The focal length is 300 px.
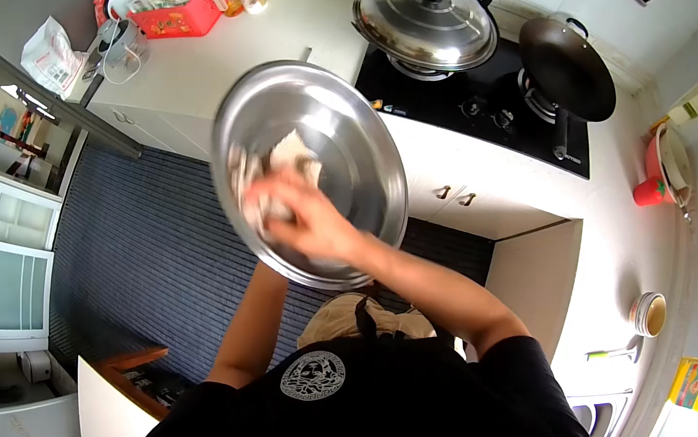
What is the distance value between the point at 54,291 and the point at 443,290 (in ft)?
8.84

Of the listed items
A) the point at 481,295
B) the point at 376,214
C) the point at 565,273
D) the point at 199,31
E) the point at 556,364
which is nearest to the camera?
the point at 481,295

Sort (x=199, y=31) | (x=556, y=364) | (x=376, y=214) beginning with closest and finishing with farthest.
(x=376, y=214)
(x=556, y=364)
(x=199, y=31)

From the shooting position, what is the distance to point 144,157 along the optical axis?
1.56m

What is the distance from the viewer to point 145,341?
4.599 feet

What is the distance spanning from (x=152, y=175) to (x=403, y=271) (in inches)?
69.32

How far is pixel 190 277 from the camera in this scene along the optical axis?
1.48m

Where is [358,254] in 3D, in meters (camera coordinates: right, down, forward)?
(0.011, 0.040, 0.335)

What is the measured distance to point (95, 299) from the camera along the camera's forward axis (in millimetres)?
1402

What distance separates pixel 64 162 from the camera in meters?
1.61

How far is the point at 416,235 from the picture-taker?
4.910 feet

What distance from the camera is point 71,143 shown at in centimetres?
159.3

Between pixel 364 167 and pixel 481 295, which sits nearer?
pixel 481 295

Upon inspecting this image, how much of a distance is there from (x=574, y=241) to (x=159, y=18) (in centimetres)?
151.7

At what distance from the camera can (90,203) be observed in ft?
5.08

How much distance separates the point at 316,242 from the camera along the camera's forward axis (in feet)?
1.05

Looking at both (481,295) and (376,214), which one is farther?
(376,214)

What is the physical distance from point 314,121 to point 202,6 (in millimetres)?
786

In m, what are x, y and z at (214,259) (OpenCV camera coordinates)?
(-0.724, 0.229, 1.496)

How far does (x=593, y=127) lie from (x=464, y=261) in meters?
0.92

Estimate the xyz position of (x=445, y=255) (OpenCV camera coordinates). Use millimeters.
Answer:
(481, 187, 1436)

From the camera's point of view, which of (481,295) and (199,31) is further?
(199,31)

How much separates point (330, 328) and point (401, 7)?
27.30 inches
